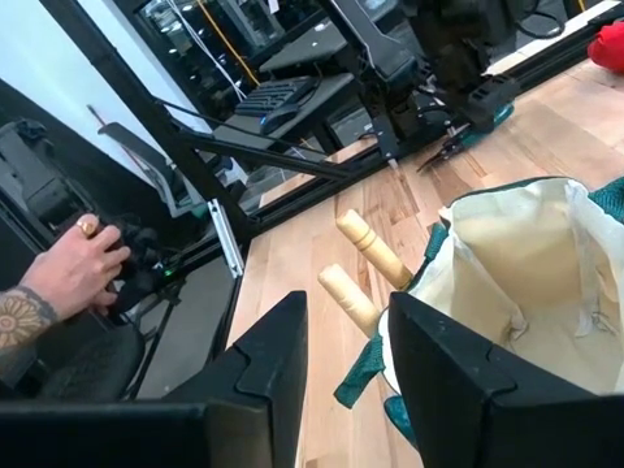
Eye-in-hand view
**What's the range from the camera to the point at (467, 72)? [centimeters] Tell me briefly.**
Looking through the camera, the point at (467, 72) is about 53 cm away.

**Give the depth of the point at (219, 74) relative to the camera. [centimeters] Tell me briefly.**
In this image, the depth of the point at (219, 74) is roughly 357 cm.

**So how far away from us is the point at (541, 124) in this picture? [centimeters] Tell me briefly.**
The range from the camera to the point at (541, 124) is 58 cm.

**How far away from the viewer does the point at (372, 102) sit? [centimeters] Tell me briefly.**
The camera sees the point at (372, 102) at a depth of 70 cm.

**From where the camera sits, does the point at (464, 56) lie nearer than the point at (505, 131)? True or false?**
True

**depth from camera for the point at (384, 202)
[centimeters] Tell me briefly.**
The depth of the point at (384, 202) is 66 cm.

